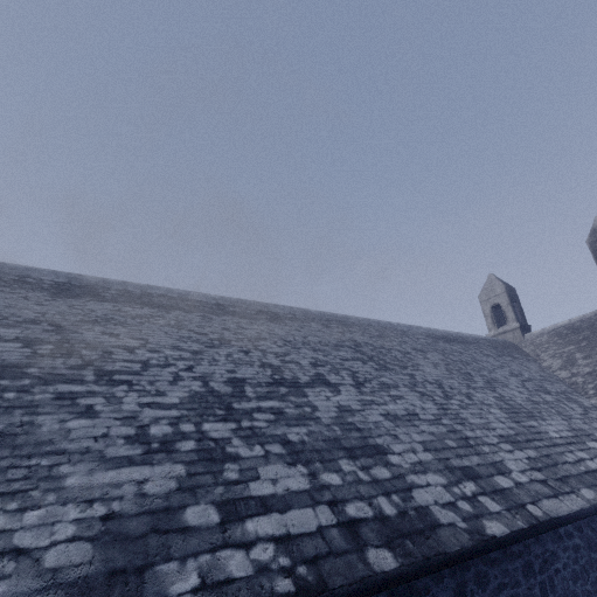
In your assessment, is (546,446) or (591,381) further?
(591,381)

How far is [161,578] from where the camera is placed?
3153 millimetres

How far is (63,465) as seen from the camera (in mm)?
4050

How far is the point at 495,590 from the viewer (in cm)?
461

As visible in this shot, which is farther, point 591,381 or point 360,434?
point 591,381

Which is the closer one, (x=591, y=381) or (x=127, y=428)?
(x=127, y=428)

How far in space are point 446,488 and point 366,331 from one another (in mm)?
8081

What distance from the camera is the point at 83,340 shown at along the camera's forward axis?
7027 mm

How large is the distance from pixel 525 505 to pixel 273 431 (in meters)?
4.04

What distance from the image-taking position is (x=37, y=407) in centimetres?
488

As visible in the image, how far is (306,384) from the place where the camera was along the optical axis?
7569 mm

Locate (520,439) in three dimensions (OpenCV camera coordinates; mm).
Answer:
(4813, 3088, 7845)

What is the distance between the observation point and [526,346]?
1808 centimetres

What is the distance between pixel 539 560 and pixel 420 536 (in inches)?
94.4

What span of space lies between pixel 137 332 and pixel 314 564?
19.5 feet

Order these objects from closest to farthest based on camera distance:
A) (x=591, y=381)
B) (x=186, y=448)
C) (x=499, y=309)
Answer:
(x=186, y=448) < (x=591, y=381) < (x=499, y=309)

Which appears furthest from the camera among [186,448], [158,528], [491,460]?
[491,460]

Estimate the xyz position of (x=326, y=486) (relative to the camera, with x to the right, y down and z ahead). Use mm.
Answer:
(370, 2442, 4776)

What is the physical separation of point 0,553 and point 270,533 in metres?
2.27

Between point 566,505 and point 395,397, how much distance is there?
11.0ft

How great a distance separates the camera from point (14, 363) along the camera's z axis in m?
5.71

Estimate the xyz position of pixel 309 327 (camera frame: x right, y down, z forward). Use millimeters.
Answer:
(358, 973, 11845)

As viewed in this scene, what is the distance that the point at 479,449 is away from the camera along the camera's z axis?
6918mm
